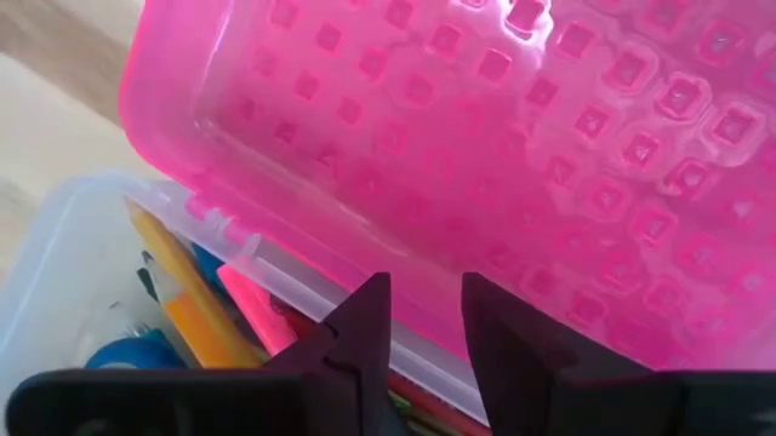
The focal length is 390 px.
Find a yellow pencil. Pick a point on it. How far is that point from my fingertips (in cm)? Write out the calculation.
Where the fingertips would meet: at (426, 287), depth ~ 10.9 cm
Yellow pencil: at (222, 349), depth ~ 12.0 cm
Forward = object depth - fingertip depth = 12.0 - 10.9 = 1.1 cm
Right of the fingertips ~ -6.1 cm
Down from the fingertips ~ 2.1 cm
Distance = sqrt(forward**2 + right**2 + down**2) = sqrt(1.1**2 + (-6.1)**2 + 2.1**2) = 6.5 cm
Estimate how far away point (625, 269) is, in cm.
12.9
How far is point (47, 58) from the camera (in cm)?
14.9
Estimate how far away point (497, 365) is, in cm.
7.9
